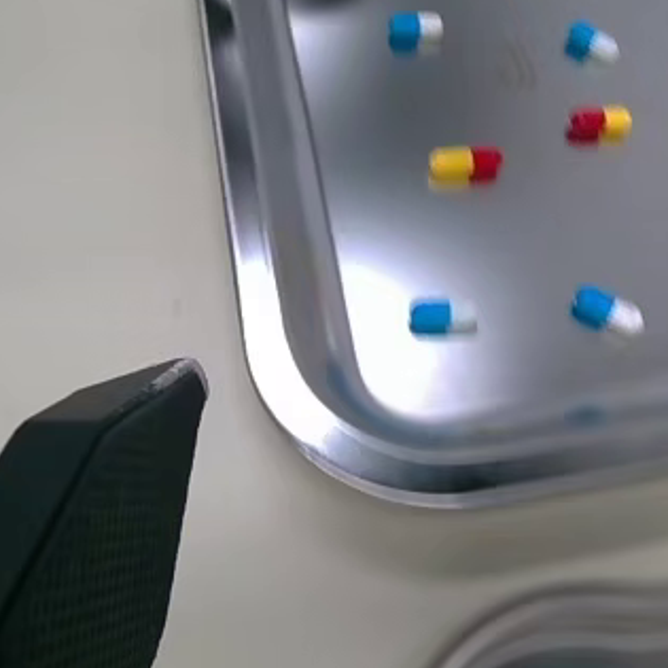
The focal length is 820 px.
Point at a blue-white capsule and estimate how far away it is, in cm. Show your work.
Pixel: (601, 310)
Endpoints: (573, 299), (642, 326)
Size in the image = √((642 − 573)² + (326 − 299)²) = 74 px
Physical size ≈ 2.1 cm
Depth = focal length × physical size / size in the image = 820 × 2.1 / 74 = 23.3 cm
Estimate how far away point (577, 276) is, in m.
0.244
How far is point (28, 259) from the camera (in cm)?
22.6
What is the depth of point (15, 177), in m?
0.238
